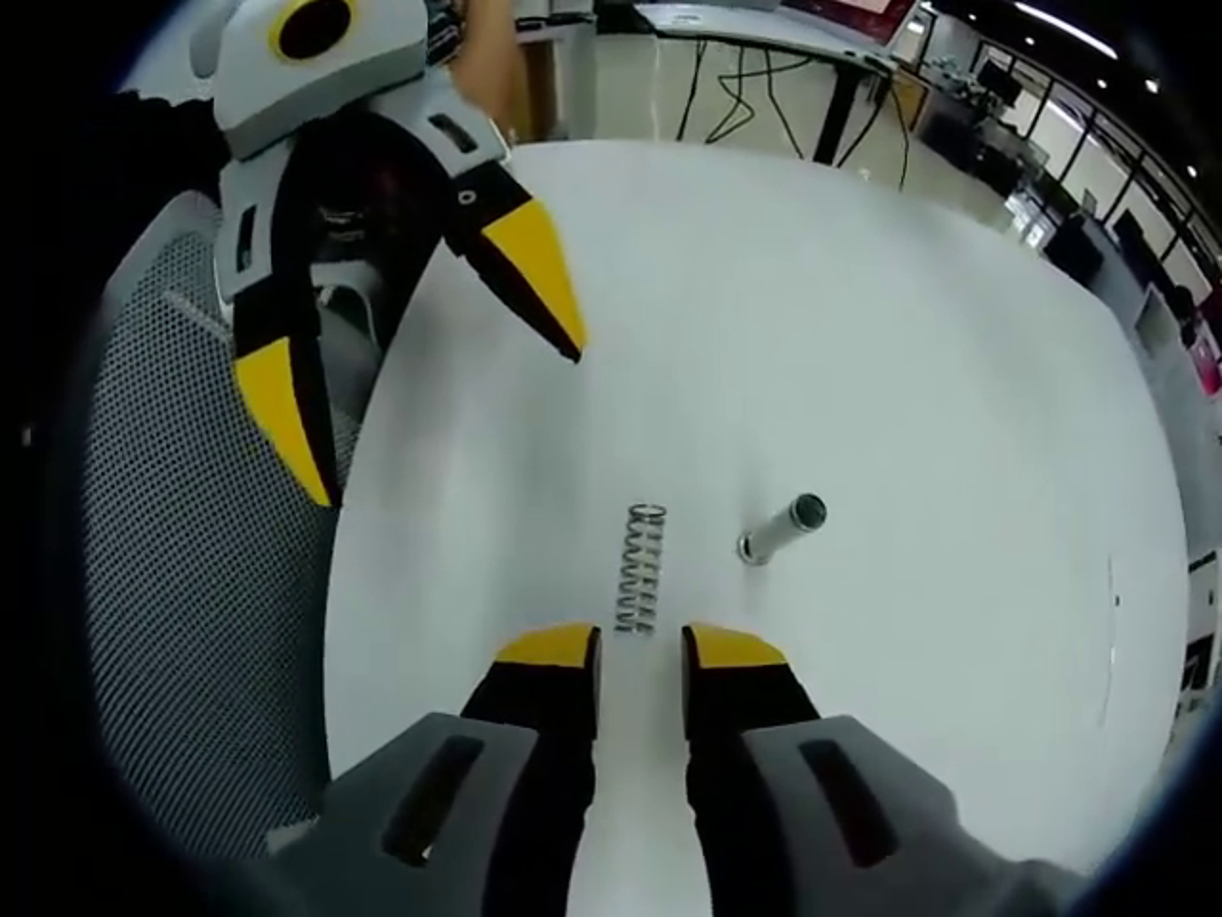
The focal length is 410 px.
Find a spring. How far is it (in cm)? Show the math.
Position in the image: (642, 564)
Edges: (634, 632), (645, 502)
Size in the image = √((645 − 634)² + (632 − 502)²) = 130 px
True size ≈ 5.4 cm
Distance from the camera = focal length × true size / size in the image = 410 × 5.4 / 130 = 17.0 cm
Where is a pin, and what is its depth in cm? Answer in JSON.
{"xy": [785, 530], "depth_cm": 11.8}
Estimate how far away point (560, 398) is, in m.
0.194
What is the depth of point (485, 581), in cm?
15.7
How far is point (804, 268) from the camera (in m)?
0.240
